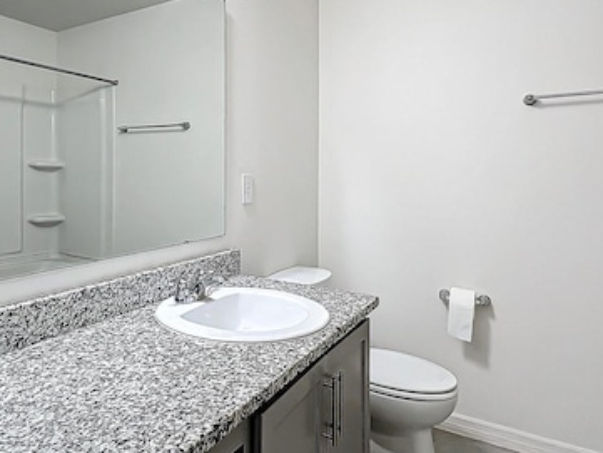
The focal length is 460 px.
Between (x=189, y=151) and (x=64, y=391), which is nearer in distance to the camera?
(x=64, y=391)

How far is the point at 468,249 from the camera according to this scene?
2.31 meters

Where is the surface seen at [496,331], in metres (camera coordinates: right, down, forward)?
(0.82, 0.44, 2.30)

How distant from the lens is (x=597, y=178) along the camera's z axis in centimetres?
208

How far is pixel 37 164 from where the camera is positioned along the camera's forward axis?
98 centimetres

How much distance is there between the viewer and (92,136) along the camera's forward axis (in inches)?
44.4

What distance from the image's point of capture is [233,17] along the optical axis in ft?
5.52

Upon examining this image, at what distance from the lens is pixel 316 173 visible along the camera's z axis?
253 centimetres

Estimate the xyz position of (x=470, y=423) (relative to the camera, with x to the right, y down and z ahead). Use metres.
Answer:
(0.72, 0.87, 2.38)

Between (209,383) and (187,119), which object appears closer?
(209,383)

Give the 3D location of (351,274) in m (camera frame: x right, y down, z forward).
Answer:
(0.23, 0.24, 2.54)

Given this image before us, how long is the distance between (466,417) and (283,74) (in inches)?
70.0

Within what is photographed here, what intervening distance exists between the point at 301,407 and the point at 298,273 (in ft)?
3.73

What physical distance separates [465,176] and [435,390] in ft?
3.22

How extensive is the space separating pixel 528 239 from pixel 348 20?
1340 millimetres

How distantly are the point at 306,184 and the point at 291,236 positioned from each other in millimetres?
311

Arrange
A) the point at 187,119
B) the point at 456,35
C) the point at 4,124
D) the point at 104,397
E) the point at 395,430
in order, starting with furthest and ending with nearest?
1. the point at 456,35
2. the point at 395,430
3. the point at 187,119
4. the point at 4,124
5. the point at 104,397

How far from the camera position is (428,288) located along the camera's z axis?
2.39 m

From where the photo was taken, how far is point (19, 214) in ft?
3.13

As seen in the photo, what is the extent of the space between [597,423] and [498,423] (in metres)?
0.35

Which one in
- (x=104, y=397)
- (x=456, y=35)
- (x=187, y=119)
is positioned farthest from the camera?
(x=456, y=35)

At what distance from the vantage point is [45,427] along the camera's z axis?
646 mm

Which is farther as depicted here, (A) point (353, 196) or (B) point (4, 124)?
(A) point (353, 196)
